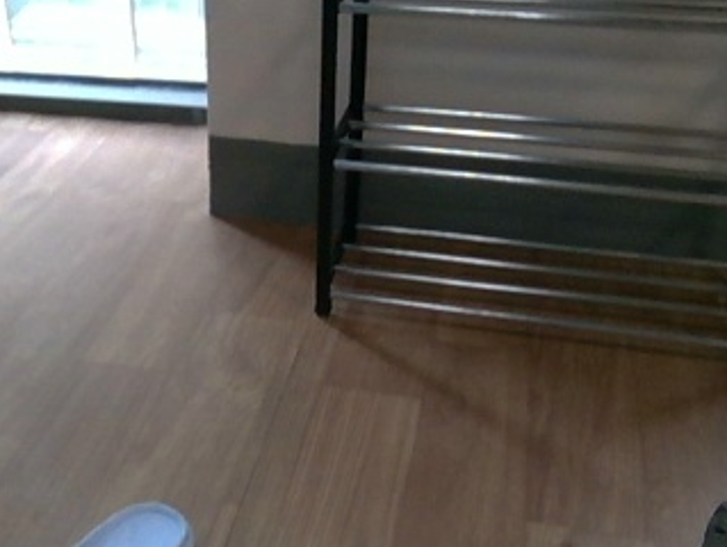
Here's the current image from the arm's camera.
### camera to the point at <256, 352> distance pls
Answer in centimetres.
100.5 cm

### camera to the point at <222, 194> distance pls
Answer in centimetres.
129.6 cm

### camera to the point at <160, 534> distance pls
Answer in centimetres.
74.8 cm

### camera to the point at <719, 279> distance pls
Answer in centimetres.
124.7 cm

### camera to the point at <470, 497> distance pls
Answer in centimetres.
83.0 cm

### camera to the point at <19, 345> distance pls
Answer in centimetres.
98.2 cm

